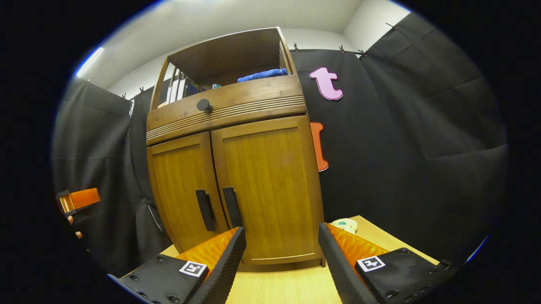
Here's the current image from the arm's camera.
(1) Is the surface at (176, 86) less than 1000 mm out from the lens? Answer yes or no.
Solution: Yes
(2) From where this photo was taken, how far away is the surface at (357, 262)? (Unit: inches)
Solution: 2.2
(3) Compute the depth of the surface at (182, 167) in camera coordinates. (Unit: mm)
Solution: 422
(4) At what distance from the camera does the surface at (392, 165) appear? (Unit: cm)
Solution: 78.2
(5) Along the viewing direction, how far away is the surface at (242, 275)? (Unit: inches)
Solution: 17.6
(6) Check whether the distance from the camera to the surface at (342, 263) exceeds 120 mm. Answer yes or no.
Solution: No
